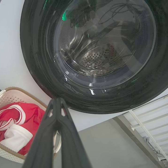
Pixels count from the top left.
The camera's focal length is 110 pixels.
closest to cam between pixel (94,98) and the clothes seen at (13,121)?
The clothes seen at (13,121)

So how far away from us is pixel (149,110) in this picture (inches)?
46.4 in

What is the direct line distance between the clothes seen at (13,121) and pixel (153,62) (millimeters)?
451 mm

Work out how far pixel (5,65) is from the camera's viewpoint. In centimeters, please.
36.1 cm

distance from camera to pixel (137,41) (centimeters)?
33.9 cm

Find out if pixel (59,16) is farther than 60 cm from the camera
No

